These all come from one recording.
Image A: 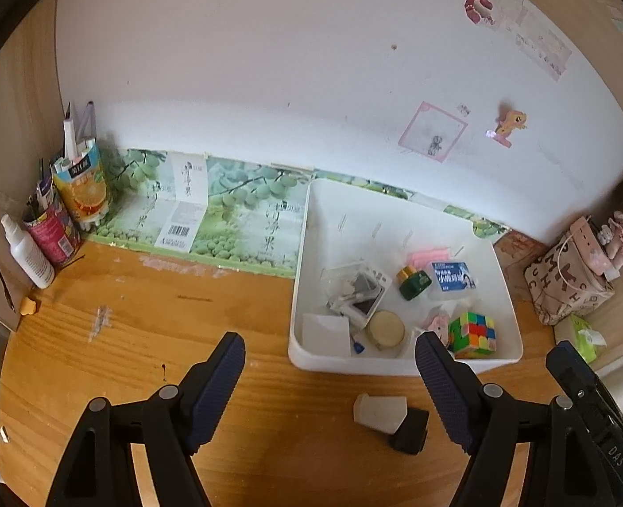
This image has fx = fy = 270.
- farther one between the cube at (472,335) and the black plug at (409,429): cube
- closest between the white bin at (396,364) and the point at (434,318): white bin at (396,364)
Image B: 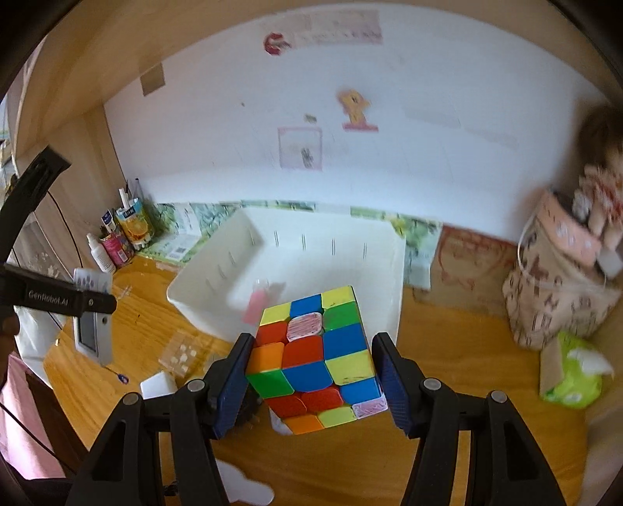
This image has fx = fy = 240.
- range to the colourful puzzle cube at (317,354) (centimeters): 9.5
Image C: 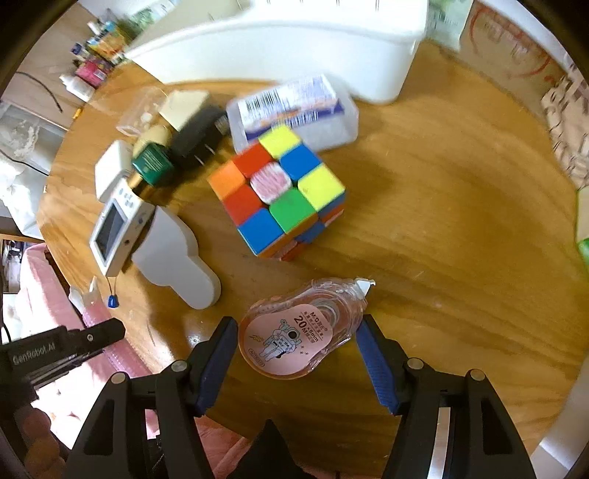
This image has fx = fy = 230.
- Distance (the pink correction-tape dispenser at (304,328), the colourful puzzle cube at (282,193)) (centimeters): 6.8
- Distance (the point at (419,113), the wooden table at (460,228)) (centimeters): 10.8
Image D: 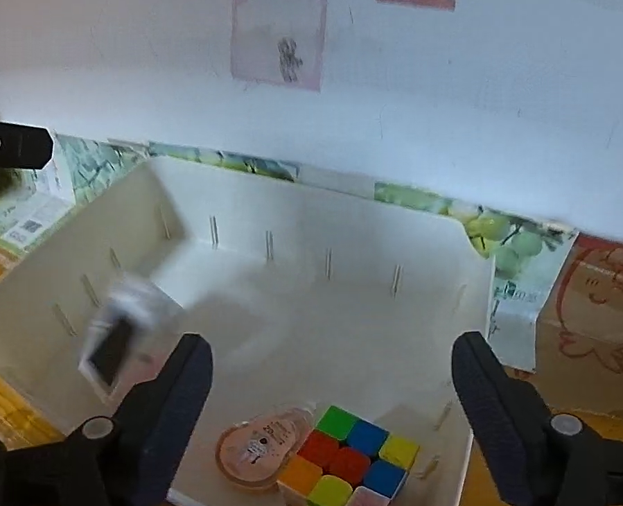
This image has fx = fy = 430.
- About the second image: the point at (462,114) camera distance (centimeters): 21.5
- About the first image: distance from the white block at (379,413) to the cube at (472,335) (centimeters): 15.8
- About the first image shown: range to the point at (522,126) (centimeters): 23.9
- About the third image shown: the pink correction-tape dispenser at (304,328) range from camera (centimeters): 10.7
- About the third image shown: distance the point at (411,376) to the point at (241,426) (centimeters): 17.4
